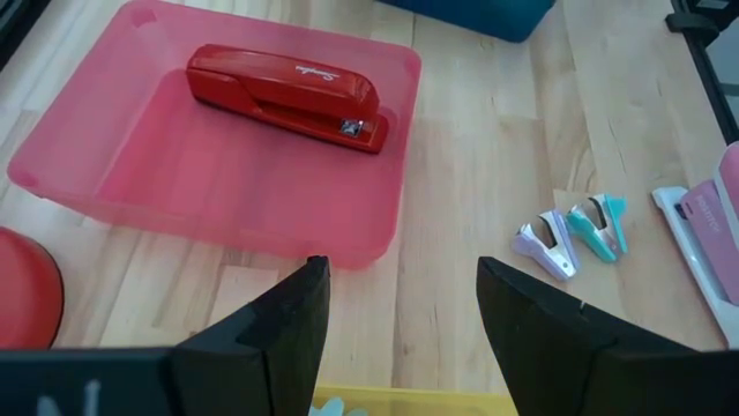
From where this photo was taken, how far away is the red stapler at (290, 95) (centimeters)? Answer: About 31cm
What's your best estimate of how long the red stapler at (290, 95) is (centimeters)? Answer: About 18cm
